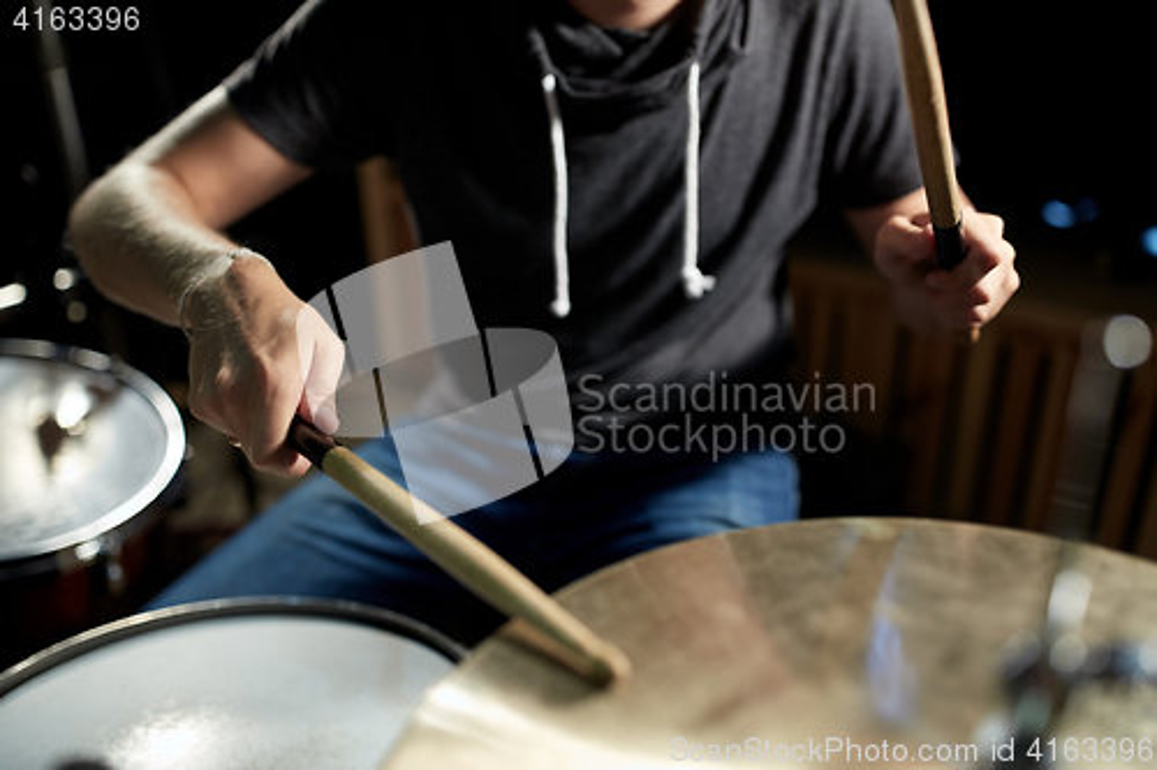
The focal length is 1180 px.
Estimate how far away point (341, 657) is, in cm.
89.0
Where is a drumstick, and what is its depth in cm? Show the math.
Position in the image: (468, 560)
Edges: (290, 426), (623, 678)
Size in pixels = sqrt((623 - 290)^2 + (678 - 426)^2) = 418 px
True size: about 24.3 cm
Distance = focal length * true size / size in pixels = 1180 * 24.3 / 418 = 68.6 cm
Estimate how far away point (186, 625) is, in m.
0.913
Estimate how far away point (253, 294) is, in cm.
82.0
